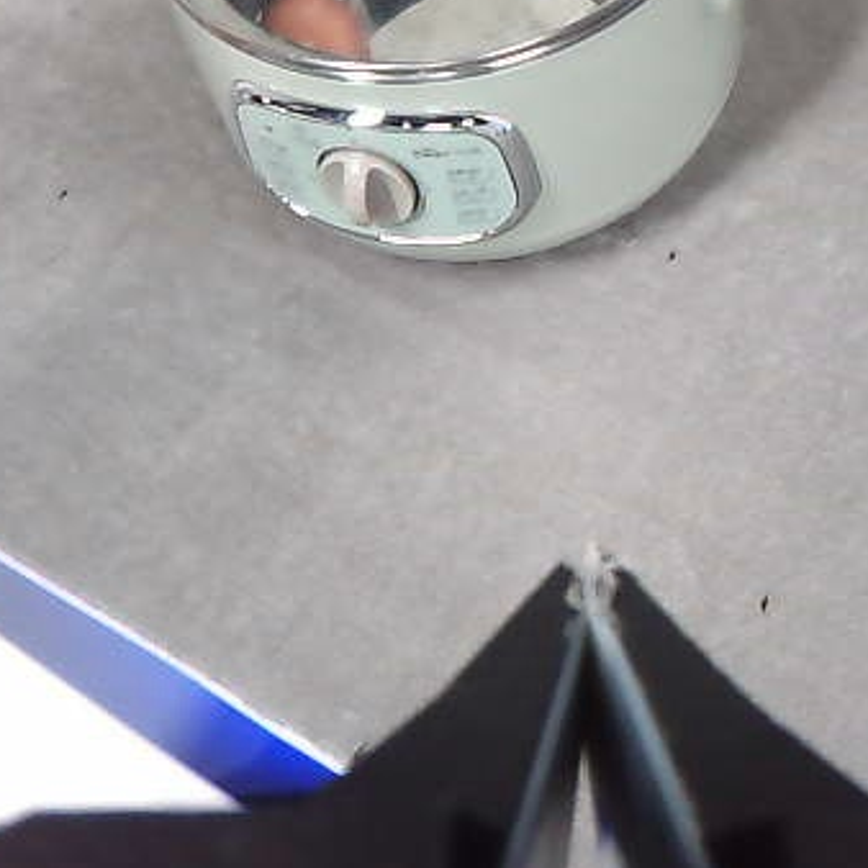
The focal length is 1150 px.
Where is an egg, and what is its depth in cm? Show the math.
Pixel: (314, 21)
Edge pixels: (269, 5), (367, 37)
Span in the image = √((367 − 269)² + (37 − 5)²) = 103 px
Actual span ≈ 4.8 cm
Distance from the camera = focal length × actual span / span in the image = 1150 × 4.8 / 103 = 53.6 cm
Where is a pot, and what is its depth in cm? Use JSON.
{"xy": [555, 75], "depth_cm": 41.5}
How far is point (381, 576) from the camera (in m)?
0.461
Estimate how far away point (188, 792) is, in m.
0.425
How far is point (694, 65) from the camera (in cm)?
46.8
